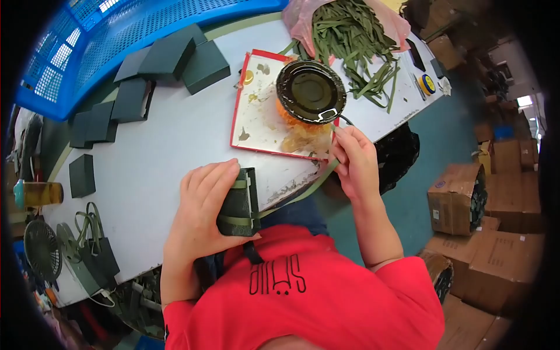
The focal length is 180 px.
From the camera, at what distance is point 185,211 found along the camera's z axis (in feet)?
0.68

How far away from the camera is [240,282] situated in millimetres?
232

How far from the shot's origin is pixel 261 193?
32.1cm

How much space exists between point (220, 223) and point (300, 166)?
0.18 meters

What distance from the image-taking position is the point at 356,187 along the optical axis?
0.25 m

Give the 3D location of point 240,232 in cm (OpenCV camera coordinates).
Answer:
(-5.2, 7.7, 23.2)

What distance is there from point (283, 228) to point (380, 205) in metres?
0.24

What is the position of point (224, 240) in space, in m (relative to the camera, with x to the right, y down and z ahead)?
(-0.076, 0.089, 0.227)

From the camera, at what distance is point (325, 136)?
29.2 centimetres

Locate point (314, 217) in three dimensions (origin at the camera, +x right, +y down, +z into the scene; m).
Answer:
(0.095, 0.113, 0.467)

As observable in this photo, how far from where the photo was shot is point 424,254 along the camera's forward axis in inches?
42.09

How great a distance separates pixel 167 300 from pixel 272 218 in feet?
1.07

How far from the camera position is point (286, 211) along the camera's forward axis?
1.517 ft

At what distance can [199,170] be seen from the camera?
232 millimetres

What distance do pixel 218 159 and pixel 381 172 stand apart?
36.69 inches

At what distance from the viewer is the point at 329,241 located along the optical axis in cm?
41.6

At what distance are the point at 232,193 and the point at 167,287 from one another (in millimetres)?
232
